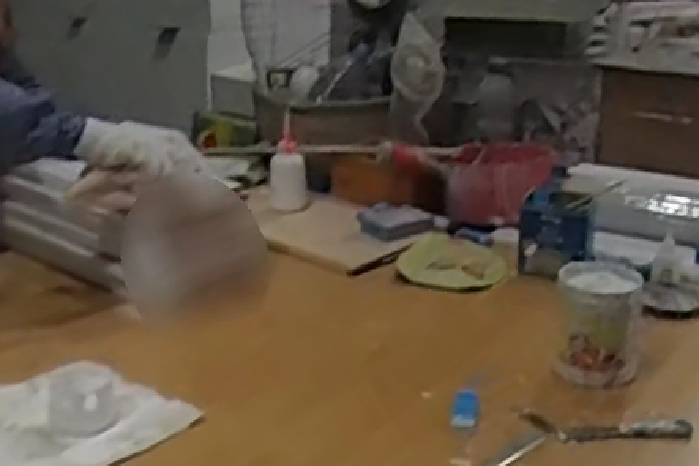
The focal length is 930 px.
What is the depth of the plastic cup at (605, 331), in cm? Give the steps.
Edge pixels: (599, 259), (599, 387)
True size across the line of sight ≈ 15.0 cm
Size in the image = 387 - 259 = 128 px
Depth = focal length · true size / size in the image = 930 · 15.0 / 128 = 109.0 cm
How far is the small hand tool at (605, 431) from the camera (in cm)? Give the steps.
Edge pixels: (523, 419), (693, 430)
True size across the line of sight ≈ 17.7 cm
Size in the image = √((693 - 523)² + (430 - 419)²) = 170 px
Depth = focal length · true size / size in the image = 930 · 17.7 / 170 = 96.8 cm
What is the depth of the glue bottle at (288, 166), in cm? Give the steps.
Edge pixels: (287, 107), (297, 211)
True size across the line of sight ≈ 17.5 cm
Size in the image = √((297 - 287)² + (211 - 107)²) = 104 px
Depth = focal length · true size / size in the image = 930 · 17.5 / 104 = 156.5 cm
